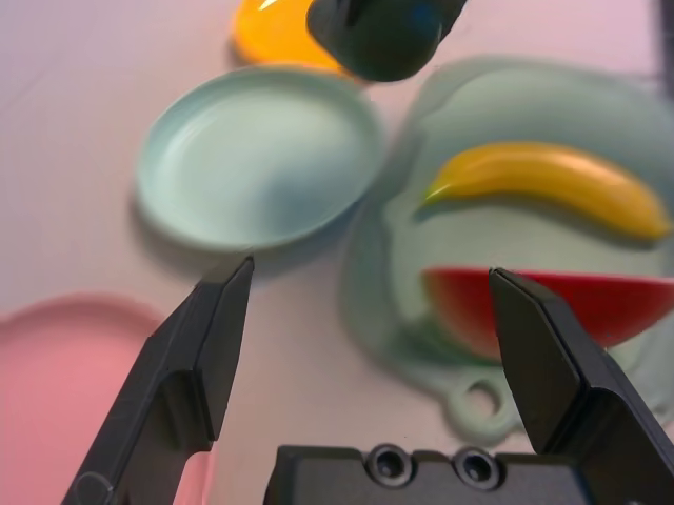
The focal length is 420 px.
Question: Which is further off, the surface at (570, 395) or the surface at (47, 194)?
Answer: surface at (47, 194)

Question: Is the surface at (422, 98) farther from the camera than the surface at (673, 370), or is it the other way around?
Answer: surface at (422, 98)

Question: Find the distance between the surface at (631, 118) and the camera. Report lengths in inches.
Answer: 13.4

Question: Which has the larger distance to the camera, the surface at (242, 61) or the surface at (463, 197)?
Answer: surface at (242, 61)

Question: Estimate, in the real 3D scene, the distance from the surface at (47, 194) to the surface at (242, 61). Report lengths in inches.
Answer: 8.8

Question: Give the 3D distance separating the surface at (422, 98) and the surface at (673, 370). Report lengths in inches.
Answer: 10.8

